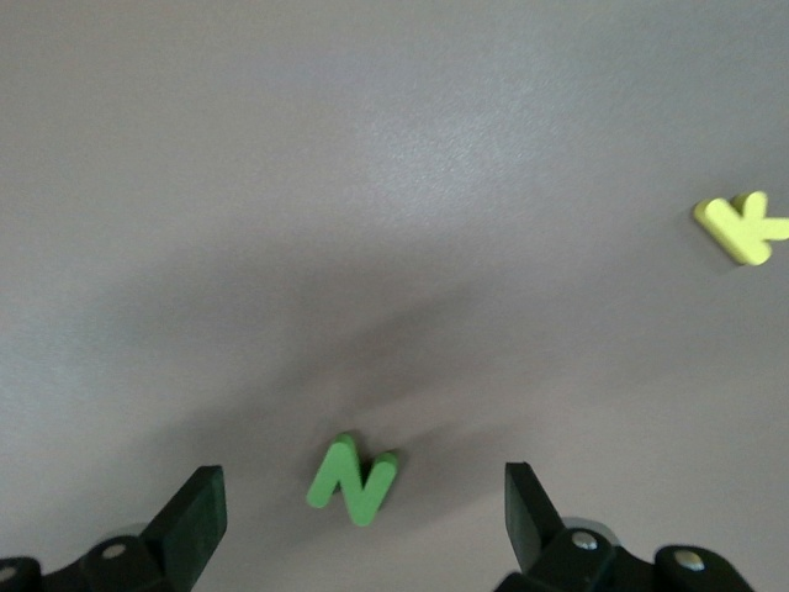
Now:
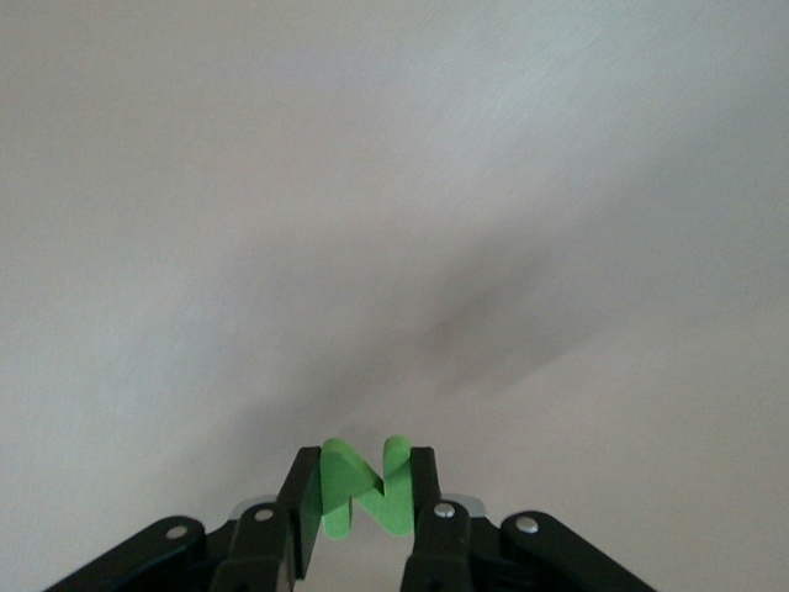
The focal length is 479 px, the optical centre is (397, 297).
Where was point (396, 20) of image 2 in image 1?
[16, 383]
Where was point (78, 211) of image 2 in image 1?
out of view
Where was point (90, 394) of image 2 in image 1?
out of view
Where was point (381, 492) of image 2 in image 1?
moved
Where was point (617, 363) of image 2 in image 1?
out of view
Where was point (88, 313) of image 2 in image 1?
out of view
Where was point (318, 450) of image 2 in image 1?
on the gripper
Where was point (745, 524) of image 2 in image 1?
out of view
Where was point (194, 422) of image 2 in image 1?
out of view
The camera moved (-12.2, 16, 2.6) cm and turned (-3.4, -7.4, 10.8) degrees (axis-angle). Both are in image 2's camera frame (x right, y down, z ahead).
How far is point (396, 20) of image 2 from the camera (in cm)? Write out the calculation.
Match in image 1: (16, 383)
Lens distortion: small
Corrected for the turn = (16, 383) rotated by (3.4, 7.4, -10.8) degrees = (129, 406)
Disparity in y = 406 - 20 = 386 px
Pixels from centre = 406 - 297 = 109 px
Depth = (focal length * move down - pixels from centre * move ahead) / disparity = (479 * 16 - 109 * 2.6) / 386 = (7664 - 283.4) / 386 = 7380.6 / 386 = 19.1 cm
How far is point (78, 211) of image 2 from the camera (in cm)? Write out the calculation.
Match in image 1: out of view, so can't triangulate
Depth ≈ 21.6 cm
